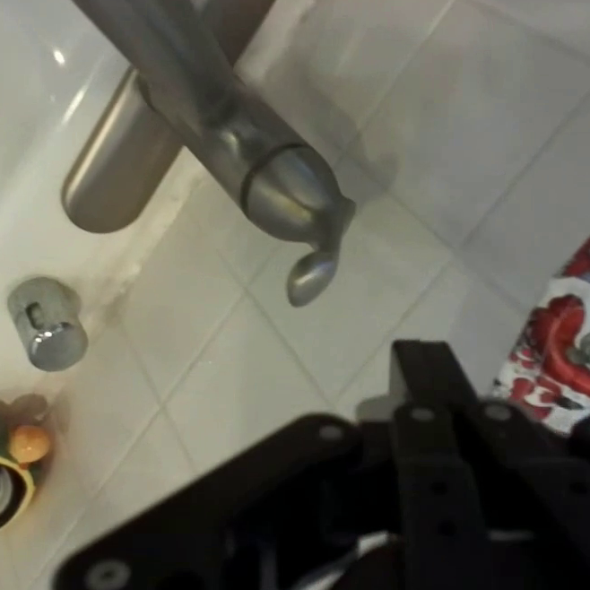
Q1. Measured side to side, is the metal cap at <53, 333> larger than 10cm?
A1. nope

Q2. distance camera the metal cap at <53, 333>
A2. 46.0cm

